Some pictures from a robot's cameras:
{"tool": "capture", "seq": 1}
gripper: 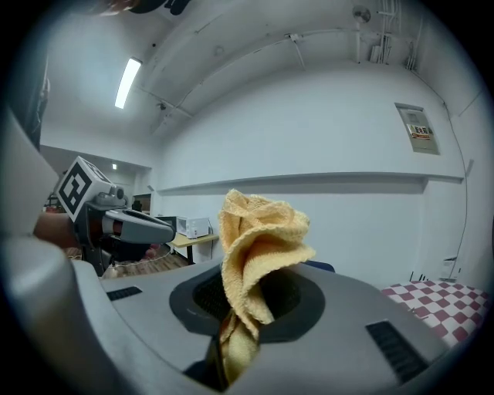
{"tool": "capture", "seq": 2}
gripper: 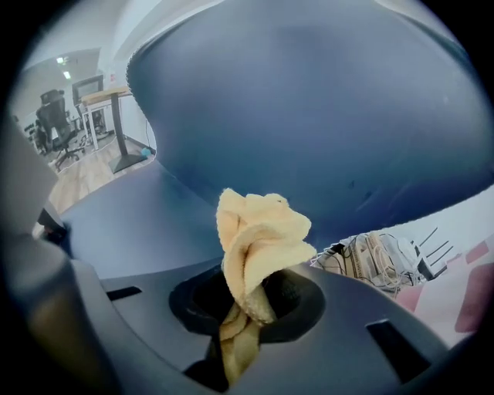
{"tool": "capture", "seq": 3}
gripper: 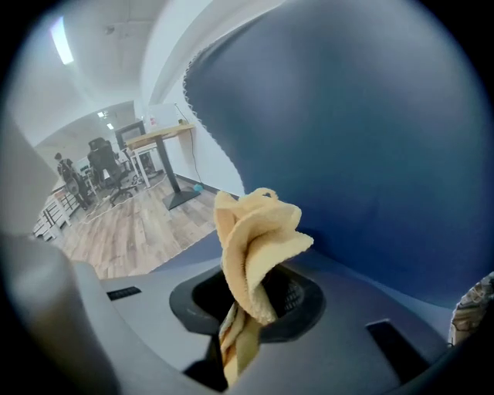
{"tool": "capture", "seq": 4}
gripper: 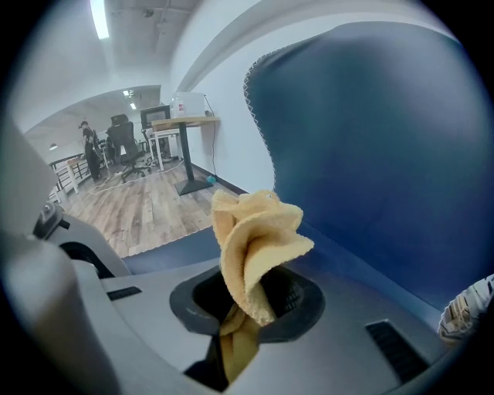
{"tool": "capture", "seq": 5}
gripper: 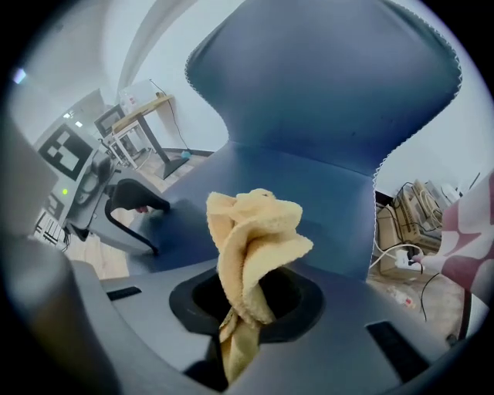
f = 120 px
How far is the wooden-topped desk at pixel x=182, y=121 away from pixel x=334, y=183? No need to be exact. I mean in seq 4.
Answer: 4 ft
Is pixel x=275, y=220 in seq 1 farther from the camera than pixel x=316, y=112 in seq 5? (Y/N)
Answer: N
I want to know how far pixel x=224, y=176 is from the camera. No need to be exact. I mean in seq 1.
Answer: 4 ft
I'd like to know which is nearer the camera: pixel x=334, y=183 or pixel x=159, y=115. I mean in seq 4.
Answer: Pixel x=334, y=183
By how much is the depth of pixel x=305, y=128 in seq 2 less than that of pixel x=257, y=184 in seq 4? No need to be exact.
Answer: 3 ft
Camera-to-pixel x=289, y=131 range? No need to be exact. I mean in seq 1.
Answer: 3 ft
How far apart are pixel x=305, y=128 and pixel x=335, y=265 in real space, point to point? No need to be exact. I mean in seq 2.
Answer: 2 ft
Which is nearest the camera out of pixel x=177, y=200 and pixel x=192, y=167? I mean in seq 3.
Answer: Pixel x=177, y=200
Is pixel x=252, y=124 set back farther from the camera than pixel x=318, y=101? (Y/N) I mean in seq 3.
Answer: Y
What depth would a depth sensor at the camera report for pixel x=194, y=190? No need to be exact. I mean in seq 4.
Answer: 4 ft
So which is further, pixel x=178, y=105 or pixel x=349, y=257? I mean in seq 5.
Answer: Pixel x=178, y=105
